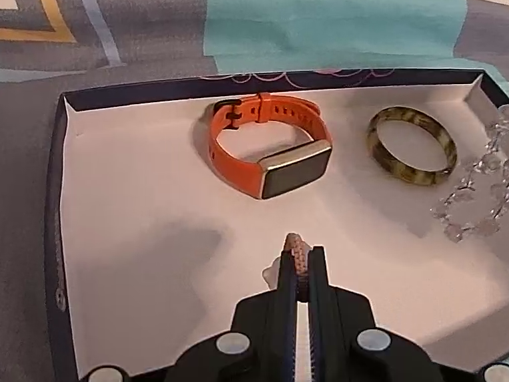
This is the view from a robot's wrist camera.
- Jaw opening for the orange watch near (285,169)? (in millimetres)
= 67
